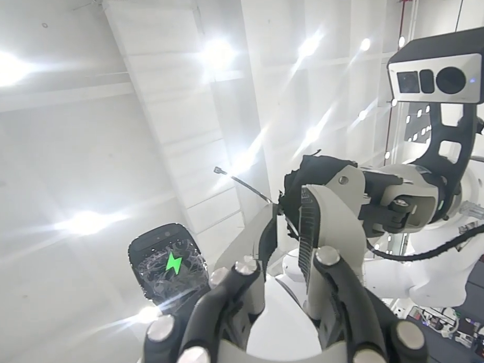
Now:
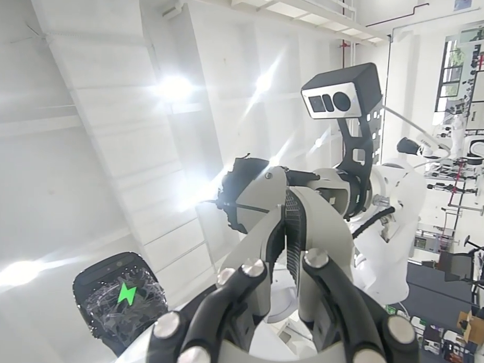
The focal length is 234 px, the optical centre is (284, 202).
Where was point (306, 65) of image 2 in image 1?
[357, 26]
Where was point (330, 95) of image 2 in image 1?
[435, 70]
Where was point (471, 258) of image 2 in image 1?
out of view
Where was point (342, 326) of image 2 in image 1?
on the gripper
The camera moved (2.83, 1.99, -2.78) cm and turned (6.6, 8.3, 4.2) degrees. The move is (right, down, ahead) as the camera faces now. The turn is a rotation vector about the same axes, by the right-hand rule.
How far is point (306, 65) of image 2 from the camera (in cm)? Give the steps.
Match in image 1: (357, 26)
Lens distortion: small
Without the rotation = (357, 26) rotated by (-6.6, -8.3, -4.2) degrees = (307, 66)
Parallax in x = 307 - 306 = 1 px, too small to triangulate
Depth: about 530.5 cm
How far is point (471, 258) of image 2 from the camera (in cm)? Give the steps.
Match in image 1: out of view, so can't triangulate
Depth: about 314.0 cm
